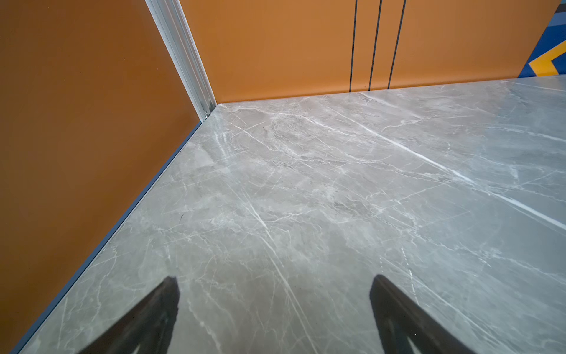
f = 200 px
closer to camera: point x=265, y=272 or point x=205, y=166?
Point x=265, y=272

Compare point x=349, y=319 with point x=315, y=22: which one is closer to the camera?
Point x=349, y=319

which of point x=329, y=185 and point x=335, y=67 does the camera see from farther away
Point x=335, y=67

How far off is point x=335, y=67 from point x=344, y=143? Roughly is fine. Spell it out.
Two hundred millimetres

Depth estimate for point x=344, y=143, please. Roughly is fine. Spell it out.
Two hundred eighty-one millimetres

